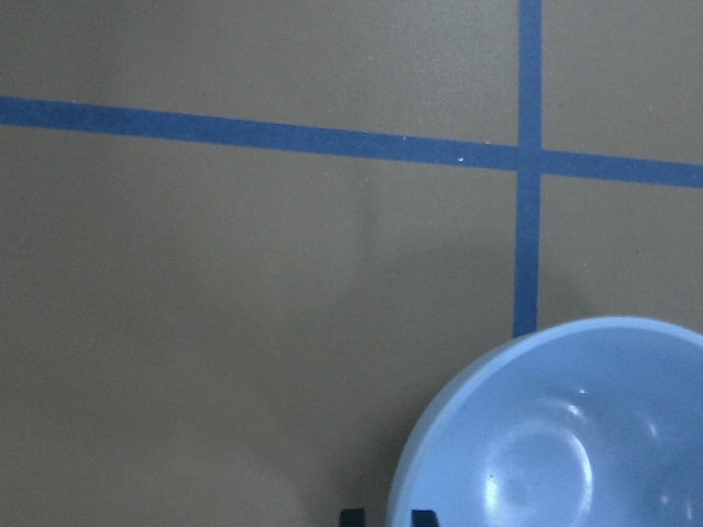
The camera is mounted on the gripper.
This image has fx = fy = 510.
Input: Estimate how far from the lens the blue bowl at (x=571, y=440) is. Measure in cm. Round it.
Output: Somewhere near 19 centimeters.
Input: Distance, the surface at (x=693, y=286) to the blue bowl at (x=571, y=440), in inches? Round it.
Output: About 3 inches.
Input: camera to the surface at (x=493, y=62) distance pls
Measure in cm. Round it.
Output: That's 21 centimeters.
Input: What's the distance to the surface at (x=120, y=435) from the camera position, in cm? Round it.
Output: 18 centimeters, roughly.
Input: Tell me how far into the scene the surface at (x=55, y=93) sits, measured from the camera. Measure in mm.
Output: The depth is 179 millimeters.
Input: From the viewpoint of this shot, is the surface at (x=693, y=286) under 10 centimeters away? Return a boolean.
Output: false
